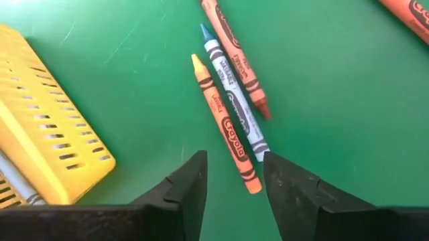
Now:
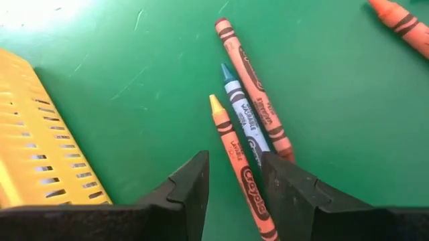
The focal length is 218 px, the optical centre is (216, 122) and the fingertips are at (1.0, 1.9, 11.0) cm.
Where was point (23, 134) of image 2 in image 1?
[25, 97]
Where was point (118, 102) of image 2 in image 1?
[110, 67]
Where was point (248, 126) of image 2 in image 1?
[226, 81]
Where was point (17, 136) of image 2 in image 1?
[20, 99]
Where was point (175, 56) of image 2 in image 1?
[158, 18]
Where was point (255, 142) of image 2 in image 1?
[233, 95]
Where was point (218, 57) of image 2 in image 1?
[197, 17]
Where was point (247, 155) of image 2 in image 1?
[227, 107]
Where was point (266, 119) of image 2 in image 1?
[242, 73]
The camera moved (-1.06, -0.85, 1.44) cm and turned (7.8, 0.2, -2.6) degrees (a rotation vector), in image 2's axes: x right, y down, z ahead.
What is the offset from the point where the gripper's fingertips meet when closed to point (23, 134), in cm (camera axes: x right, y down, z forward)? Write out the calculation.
In image 1: (25, 97)
Lens distortion: small
Without the rotation = (25, 97) rotated by (-7.8, -0.2, 2.6) degrees = (26, 118)
Parallax in y = 118 - 134 = -16 px
Pixels from centre = 118 - 122 = -4 px
Depth = (focal length * move down - pixels from centre * move ahead) / parallax = (218 * (-0.85) - (-4) * 1.44) / (-16) = (-185.3 - (-5.76)) / (-16) = -179.54 / (-16) = 11.2 cm
Right of the camera ~ -10.1 cm
Down from the camera ~ 0.6 cm
From the fingertips = (right, down, depth) - fingertips = (-10.1, 0.6, 11.2) - (1.0, 1.9, 11.0) = (-11.1, -1.3, 0.2) cm
If I closed now, would that point be between the fingertips? no
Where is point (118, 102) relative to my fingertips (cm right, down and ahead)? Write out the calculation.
In image 1: (110, 67)
Lens distortion: small
Without the rotation = (110, 67) rotated by (-7.8, -0.2, 2.6) degrees = (114, 93)
Parallax in y = 93 - 102 = -9 px, too small to triangulate
Depth ~ 14.1 cm
Right of the camera = (x - centre x) * depth / focal length = (118 - 216) * 14.1 / 218 = -6.3 cm
Down from the camera = (y - centre y) * depth / focal length = (102 - 122) * 14.1 / 218 = -1.3 cm
From the fingertips = (right, down, depth) - fingertips = (-6.3, -1.3, 14.1) - (1.0, 1.9, 11.0) = (-7.3, -3.2, 3.1) cm
If I closed now, would that point be between the fingertips? no
